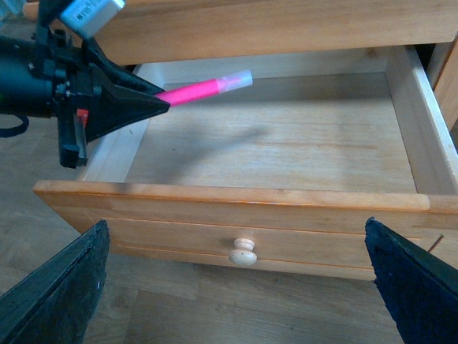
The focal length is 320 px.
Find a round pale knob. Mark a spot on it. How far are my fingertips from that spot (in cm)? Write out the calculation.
Where the fingertips would meet: pixel (230, 229), depth ~ 10.0 cm
Round pale knob: pixel (243, 256), depth ~ 26.7 cm
Forward = object depth - fingertip depth = 26.7 - 10.0 = 16.7 cm
Right of the fingertips ~ 2.4 cm
Down from the fingertips ~ 6.1 cm
Straight-line distance = sqrt(forward**2 + right**2 + down**2) = sqrt(16.7**2 + 2.4**2 + 6.1**2) = 17.9 cm
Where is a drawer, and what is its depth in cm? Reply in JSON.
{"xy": [336, 140], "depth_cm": 37.8}
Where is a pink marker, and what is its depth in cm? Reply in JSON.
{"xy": [214, 87], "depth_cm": 30.2}
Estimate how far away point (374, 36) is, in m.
0.296
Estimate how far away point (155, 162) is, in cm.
41.4
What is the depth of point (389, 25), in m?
0.285
